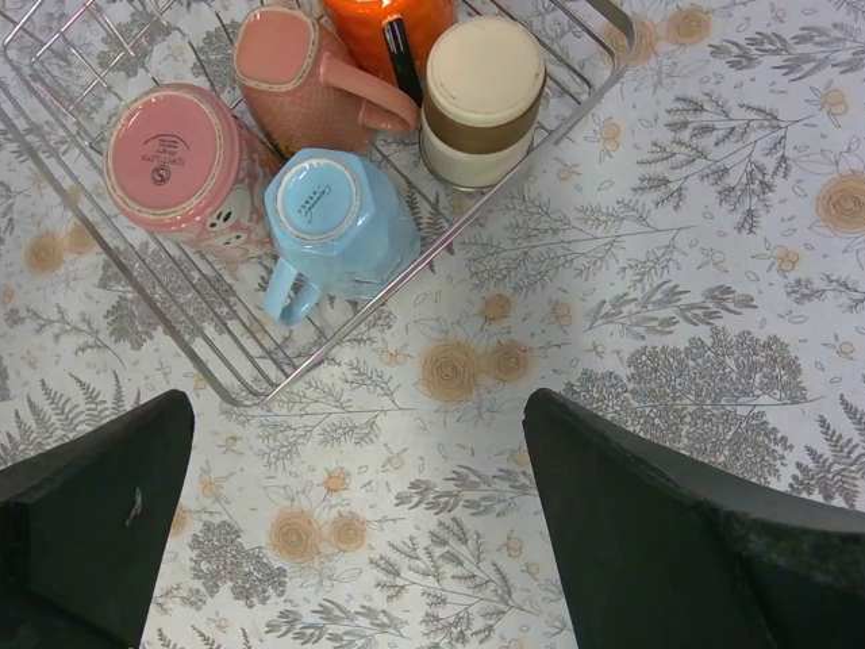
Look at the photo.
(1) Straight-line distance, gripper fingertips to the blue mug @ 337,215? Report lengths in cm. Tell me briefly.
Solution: Around 17.8cm, I'd say.
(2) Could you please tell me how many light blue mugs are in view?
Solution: There is one light blue mug.
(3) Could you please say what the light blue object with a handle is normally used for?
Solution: Drinking hot beverages.
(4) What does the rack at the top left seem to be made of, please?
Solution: It seems to be made of metal wire.
